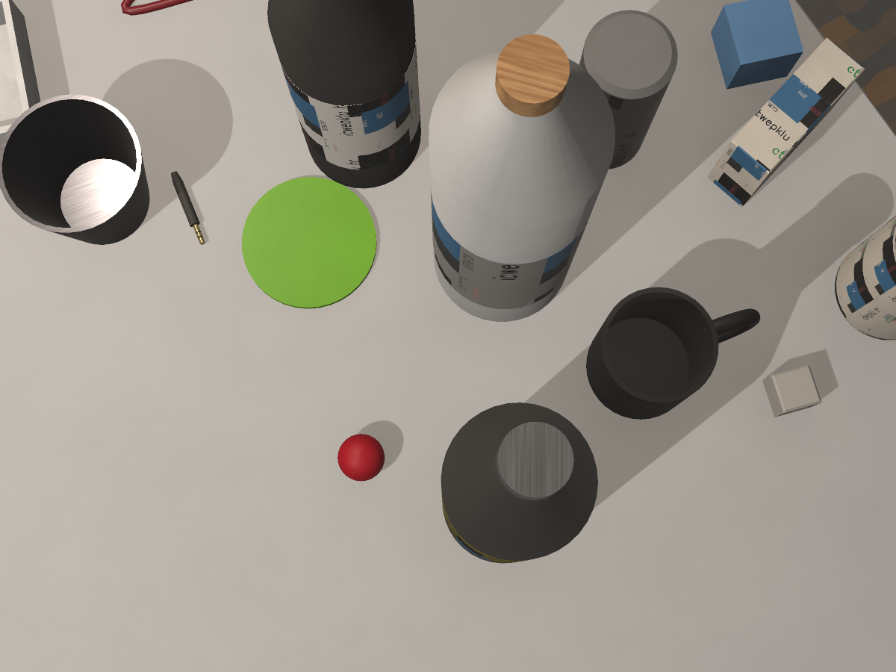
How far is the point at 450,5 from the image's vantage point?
0.858 m

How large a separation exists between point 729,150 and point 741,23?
0.094 metres

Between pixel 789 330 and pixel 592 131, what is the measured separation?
30.2 centimetres

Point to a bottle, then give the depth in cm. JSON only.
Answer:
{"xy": [514, 175], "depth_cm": 56.5}

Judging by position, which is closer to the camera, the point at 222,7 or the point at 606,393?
the point at 606,393

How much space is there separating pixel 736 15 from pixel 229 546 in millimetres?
465

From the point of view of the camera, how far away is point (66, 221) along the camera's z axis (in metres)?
0.826

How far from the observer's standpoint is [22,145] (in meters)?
0.774

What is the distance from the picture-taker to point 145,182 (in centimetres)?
79.6

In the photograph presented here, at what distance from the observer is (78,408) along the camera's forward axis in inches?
31.78

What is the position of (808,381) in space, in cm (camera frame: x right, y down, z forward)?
(22.3, 2.8, 78.5)

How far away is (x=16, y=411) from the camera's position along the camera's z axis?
80.7 centimetres

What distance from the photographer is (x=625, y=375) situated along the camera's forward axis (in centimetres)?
80.7

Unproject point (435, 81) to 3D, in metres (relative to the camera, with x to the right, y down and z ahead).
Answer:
(-0.008, -0.170, 0.848)

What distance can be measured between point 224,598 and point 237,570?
1.9 cm

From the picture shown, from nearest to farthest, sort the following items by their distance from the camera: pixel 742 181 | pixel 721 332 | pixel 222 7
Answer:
pixel 721 332 → pixel 742 181 → pixel 222 7

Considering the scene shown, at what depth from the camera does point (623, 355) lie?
2.656 feet

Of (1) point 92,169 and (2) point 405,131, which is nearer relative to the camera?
(2) point 405,131
